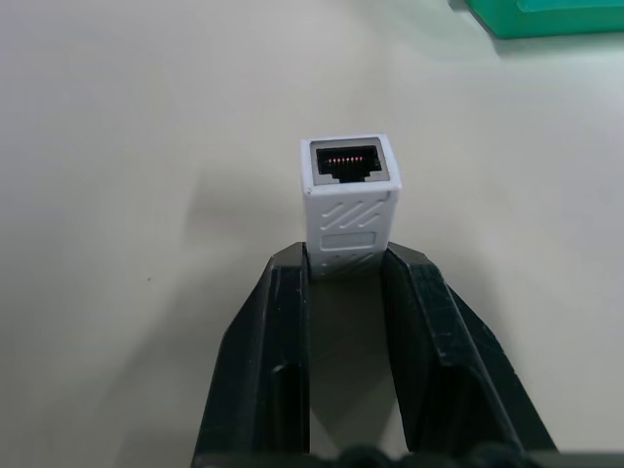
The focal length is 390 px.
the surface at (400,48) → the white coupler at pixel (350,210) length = 12.8 centimetres
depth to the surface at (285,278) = 7.7 centimetres
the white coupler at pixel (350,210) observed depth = 8.2 centimetres
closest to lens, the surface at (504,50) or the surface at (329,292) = The surface at (329,292)
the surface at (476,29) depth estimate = 18.8 centimetres
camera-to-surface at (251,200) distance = 11.5 centimetres
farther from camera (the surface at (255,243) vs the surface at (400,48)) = The surface at (400,48)
